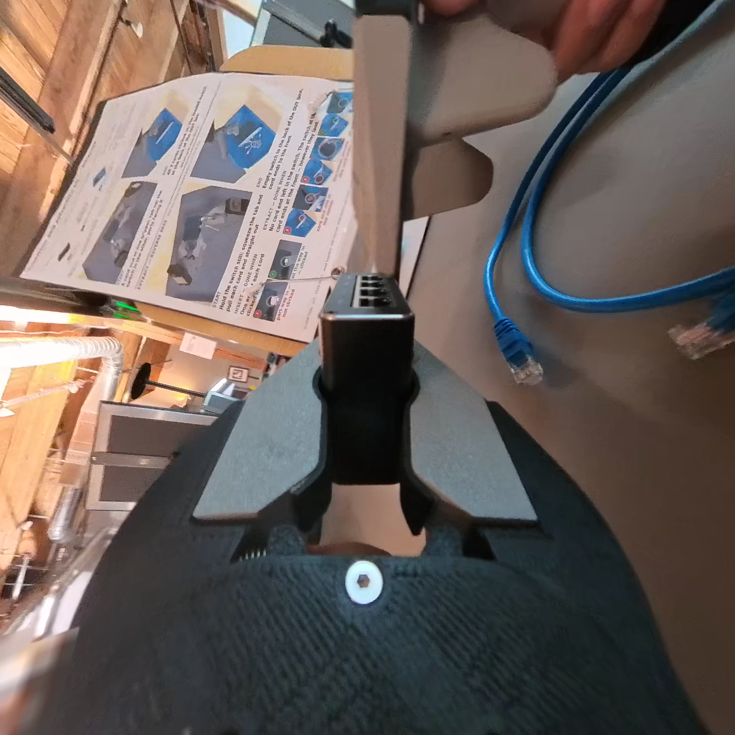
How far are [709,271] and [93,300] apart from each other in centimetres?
525.0

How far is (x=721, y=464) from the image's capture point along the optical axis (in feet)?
0.305

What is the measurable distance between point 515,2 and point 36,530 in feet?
24.038

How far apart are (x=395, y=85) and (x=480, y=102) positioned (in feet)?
0.087

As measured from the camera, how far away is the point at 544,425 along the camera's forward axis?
0.150 m

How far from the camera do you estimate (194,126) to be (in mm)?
347

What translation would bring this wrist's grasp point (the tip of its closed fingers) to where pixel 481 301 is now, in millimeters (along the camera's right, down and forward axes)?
(83, -33, 73)

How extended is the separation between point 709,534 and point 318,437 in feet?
0.387

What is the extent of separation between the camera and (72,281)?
1.157 feet

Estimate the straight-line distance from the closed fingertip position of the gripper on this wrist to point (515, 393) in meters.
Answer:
0.090

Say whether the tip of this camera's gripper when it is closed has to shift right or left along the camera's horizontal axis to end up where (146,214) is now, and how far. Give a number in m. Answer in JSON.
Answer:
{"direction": "left", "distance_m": 0.241}

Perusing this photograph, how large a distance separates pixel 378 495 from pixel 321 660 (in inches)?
9.64

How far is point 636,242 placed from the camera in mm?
136

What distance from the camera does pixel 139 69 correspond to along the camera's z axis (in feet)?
13.265

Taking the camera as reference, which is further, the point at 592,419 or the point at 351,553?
the point at 351,553

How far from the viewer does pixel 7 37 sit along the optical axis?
98.50 inches

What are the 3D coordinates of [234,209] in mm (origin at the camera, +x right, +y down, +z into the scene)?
(-137, -161, 316)

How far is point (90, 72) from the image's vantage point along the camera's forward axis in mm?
3055

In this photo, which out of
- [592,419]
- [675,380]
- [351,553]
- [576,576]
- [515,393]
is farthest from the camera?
[351,553]

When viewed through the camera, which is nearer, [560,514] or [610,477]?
[560,514]

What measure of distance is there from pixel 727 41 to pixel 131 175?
19.62 inches

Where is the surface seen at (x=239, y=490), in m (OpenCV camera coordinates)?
(-0.028, 0.027, 0.068)

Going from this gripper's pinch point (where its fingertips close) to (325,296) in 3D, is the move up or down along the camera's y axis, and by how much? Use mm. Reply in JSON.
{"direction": "up", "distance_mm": 49}

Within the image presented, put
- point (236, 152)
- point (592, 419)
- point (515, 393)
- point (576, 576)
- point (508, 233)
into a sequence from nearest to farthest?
point (576, 576) → point (592, 419) → point (515, 393) → point (508, 233) → point (236, 152)

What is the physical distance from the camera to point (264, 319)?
0.286 metres

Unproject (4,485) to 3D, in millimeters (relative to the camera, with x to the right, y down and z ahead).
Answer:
(-4756, 1547, 4039)
